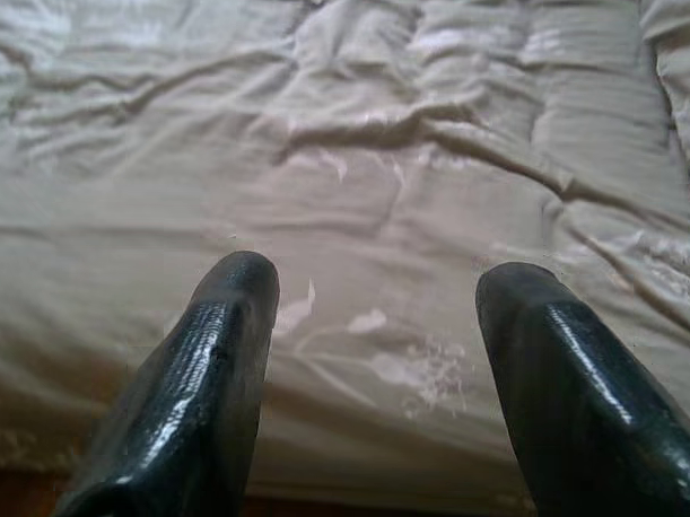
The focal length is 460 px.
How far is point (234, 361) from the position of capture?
66 millimetres

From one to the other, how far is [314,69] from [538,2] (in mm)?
332

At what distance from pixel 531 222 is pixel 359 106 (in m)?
0.208

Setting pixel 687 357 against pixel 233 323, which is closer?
pixel 233 323

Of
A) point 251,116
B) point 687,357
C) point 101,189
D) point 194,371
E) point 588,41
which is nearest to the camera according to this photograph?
point 194,371

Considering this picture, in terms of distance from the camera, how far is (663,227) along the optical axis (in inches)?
15.41

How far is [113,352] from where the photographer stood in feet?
1.090

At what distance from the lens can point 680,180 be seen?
1.403ft

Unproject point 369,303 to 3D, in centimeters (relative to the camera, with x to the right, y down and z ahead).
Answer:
(1.8, 3.4, 35.1)

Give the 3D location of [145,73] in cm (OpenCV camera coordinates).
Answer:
(-22.2, -20.4, 49.5)

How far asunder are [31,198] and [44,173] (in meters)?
0.030

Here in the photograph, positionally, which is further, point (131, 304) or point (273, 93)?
point (273, 93)

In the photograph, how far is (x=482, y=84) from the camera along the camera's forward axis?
50.0 cm

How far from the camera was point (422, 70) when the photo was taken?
1.684 ft

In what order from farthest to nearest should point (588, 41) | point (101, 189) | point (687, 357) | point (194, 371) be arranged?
1. point (588, 41)
2. point (101, 189)
3. point (687, 357)
4. point (194, 371)

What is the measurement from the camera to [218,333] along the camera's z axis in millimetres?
67

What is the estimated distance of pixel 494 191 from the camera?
1.366 ft

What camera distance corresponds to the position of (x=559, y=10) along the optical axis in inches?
23.14

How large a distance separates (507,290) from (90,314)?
0.341m

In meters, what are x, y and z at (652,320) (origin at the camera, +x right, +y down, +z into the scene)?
(0.236, 0.047, 0.345)

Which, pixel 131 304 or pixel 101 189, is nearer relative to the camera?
pixel 131 304

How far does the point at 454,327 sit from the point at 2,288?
0.352 meters

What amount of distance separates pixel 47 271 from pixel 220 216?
0.467 ft
